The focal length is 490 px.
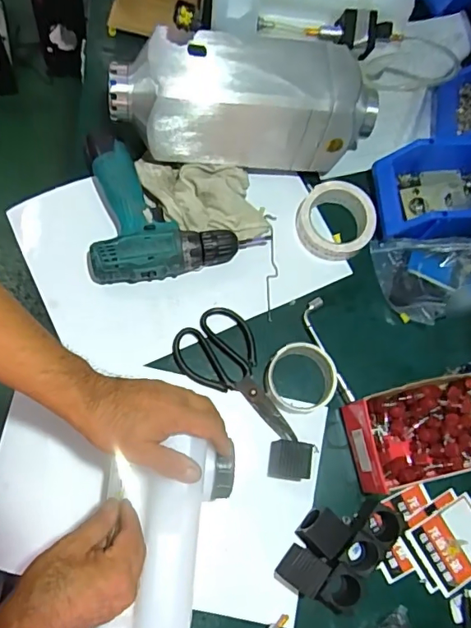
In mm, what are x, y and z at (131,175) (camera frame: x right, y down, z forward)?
(-139, -179, 669)

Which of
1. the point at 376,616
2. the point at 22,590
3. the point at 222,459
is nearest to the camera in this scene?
the point at 22,590

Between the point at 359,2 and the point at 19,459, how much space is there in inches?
27.98

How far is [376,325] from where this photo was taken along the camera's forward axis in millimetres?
682

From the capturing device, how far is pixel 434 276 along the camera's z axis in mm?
689

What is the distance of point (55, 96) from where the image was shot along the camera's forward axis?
154.0cm

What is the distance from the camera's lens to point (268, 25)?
690 mm

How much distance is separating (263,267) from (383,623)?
0.47 m

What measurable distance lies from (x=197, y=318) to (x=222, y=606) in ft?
1.16

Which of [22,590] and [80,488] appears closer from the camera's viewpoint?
[22,590]

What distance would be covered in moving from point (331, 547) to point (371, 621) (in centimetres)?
11.4

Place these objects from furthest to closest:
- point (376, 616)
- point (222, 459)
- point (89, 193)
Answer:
point (89, 193) → point (376, 616) → point (222, 459)

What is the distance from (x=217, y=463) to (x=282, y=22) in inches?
22.48

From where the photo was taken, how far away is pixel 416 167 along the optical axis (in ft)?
2.41

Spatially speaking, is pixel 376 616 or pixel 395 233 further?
pixel 395 233

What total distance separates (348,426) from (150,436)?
0.28 m

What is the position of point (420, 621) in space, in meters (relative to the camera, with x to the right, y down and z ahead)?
(0.224, 0.373, 0.554)

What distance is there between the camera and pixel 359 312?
26.81 inches

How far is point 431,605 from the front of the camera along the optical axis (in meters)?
0.56

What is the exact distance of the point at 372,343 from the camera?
0.67 meters

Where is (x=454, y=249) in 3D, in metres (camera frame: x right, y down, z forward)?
(0.299, -0.083, 0.697)

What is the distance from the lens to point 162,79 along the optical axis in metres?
0.59

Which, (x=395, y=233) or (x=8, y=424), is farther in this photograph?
(x=395, y=233)
